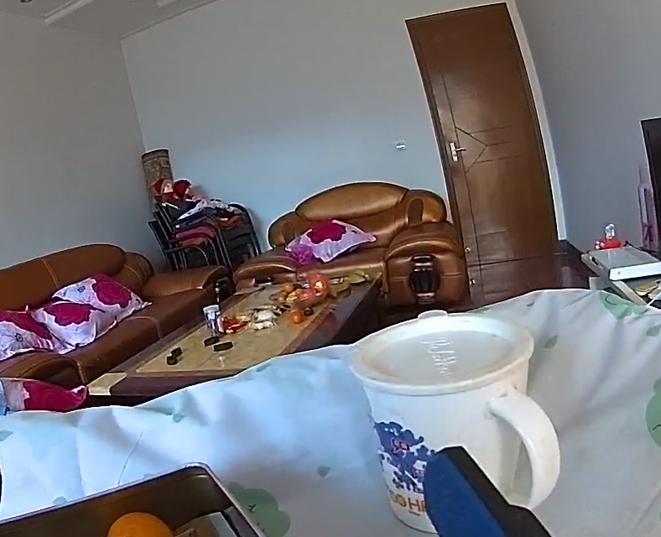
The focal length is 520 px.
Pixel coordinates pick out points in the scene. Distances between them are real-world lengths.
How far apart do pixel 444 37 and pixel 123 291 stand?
324.5cm

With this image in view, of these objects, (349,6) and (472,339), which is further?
(349,6)

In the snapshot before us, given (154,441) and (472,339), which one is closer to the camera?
(472,339)

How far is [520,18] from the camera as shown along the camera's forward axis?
150.02 inches

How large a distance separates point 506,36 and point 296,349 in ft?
11.692

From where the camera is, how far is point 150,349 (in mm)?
1882

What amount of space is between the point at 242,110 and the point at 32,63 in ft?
6.071

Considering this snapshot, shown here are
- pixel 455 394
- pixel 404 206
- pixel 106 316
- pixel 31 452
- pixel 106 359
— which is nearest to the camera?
pixel 455 394

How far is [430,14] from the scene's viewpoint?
3.950 m

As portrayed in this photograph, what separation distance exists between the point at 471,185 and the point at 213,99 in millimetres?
2360

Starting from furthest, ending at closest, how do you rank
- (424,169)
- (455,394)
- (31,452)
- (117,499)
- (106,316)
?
1. (424,169)
2. (106,316)
3. (31,452)
4. (117,499)
5. (455,394)

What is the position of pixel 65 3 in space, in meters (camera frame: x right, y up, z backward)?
(-1.987, 2.195, -3.349)

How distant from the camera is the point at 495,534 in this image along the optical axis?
0.080 meters

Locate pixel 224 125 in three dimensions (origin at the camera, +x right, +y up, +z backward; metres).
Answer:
(-0.905, 1.283, -4.412)

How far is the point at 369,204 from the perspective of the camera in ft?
12.835

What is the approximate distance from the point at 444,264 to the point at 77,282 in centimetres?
232.0

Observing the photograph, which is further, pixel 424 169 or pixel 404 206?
pixel 424 169

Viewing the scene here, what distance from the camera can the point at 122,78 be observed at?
4.408 m

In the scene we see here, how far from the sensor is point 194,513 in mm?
281

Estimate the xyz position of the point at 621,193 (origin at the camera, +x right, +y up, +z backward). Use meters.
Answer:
(1.796, 0.465, -2.759)

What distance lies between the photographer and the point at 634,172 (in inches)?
98.34

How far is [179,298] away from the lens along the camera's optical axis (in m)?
3.221

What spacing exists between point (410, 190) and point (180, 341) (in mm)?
2486
